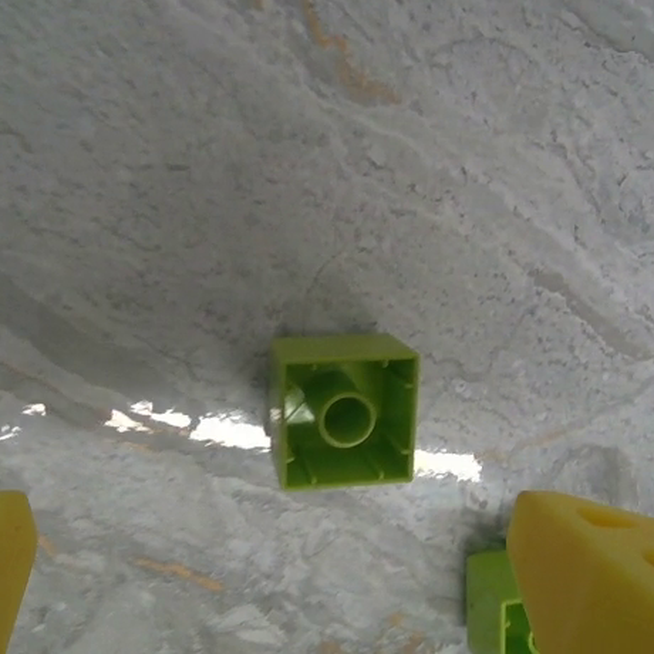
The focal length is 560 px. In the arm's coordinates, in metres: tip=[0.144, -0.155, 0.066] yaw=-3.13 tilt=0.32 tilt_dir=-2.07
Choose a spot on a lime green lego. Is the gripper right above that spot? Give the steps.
Lime green lego: pixel (343, 391)
Going straight down, the gripper lands at: (237, 412)
Error right in the picture ≈ 0.022 m
Error up in the picture ≈ 0.011 m
Picture right, in the arm's axes = (cos(yaw), sin(yaw)) = (cos(-3.13), sin(-3.13)) = (-1.000, -0.012)
Picture up, in the arm's axes = (-sin(yaw), cos(yaw)) = (0.012, -1.000)
Move = error right · picture right + error up · picture up = 0.022 · (-1.000, -0.012) + 0.011 · (0.012, -1.000) = (-0.022, -0.011) m
Target = tip + move = (0.144, -0.155) + (-0.022, -0.011) = (0.122, -0.166) m
Length of the move = √((-0.022)² + (-0.011)²) = 0.025 m
Lined up (within 0.02 m)? 0.025 ≥ 0.02, so no
